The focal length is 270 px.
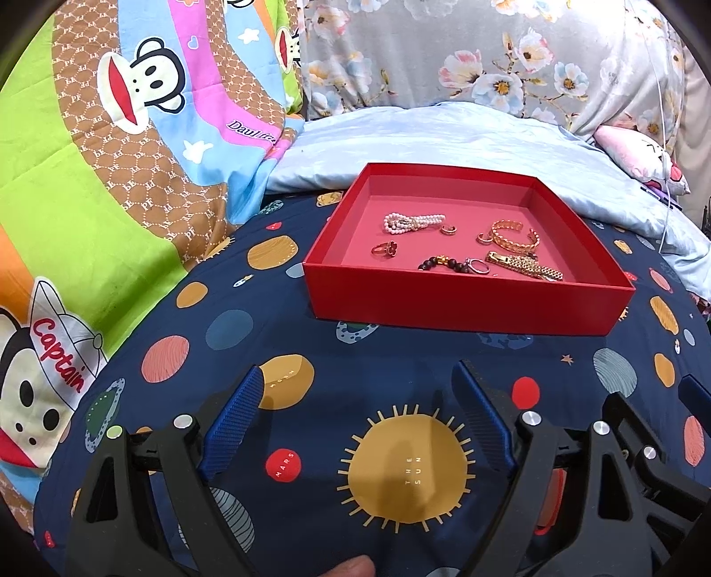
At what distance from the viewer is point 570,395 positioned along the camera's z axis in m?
0.123

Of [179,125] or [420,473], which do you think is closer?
[420,473]

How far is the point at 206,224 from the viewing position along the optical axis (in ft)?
1.011

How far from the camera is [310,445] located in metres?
0.127

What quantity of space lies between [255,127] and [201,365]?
0.503 metres

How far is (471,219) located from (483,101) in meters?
0.928

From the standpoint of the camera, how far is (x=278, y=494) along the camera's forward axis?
0.105m

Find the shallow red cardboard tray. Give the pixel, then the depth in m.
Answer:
[467,311], 0.161 m

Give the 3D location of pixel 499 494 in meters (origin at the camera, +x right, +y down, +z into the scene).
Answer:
(0.072, 0.104, 0.094)

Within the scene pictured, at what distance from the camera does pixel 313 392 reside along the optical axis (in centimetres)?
15.2

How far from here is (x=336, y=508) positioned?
0.100 metres

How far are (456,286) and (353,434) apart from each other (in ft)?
0.330

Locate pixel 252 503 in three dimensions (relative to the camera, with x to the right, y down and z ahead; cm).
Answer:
(-5.3, 11.0, 10.0)

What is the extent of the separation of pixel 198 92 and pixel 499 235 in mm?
586

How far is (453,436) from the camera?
123mm

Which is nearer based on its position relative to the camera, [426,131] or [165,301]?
[165,301]

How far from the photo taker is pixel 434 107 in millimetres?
881

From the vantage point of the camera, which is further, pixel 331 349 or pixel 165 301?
pixel 165 301
